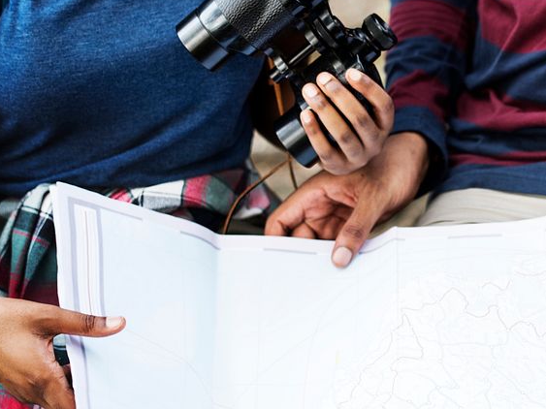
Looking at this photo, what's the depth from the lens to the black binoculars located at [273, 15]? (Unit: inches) Around 42.3 in.
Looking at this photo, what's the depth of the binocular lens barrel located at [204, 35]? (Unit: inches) Around 42.6 in.
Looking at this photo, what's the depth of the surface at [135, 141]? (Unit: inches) Around 48.0 in.
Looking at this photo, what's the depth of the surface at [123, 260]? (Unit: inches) Around 42.1 in.
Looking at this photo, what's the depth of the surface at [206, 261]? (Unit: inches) Around 44.4 in.
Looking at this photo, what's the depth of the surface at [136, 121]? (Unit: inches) Around 47.3 in.
